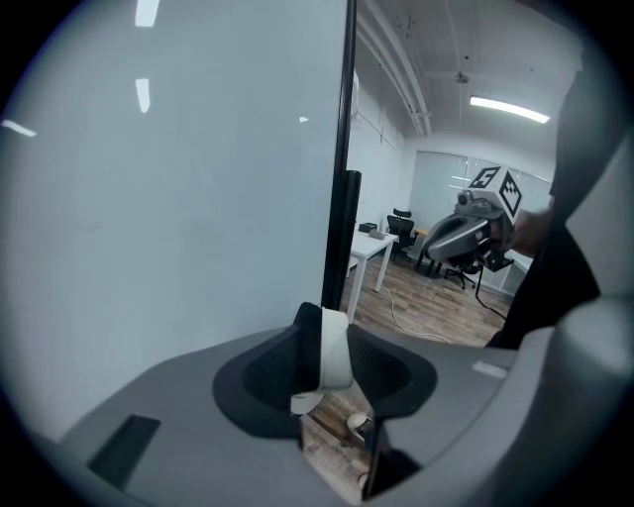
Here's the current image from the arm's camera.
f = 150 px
(1) The eraser at [335, 361] is how far from the camera?
A) 0.09 m
B) 0.53 m
C) 0.16 m
D) 0.29 m
Solution: A
(2) which is nearer, pixel [411, 140] or pixel [419, 284]
A) pixel [411, 140]
B) pixel [419, 284]
Solution: B
(3) Compared with pixel [227, 191], is pixel [413, 313] closer to the camera?
A) No
B) Yes
Solution: A
(4) Distance from camera: which is greater, pixel [377, 261] or pixel [373, 157]?
A) pixel [377, 261]
B) pixel [373, 157]
Solution: A
(5) Check whether the distance from the camera to pixel [425, 223] is below 4 m.
A) Yes
B) No
Solution: A
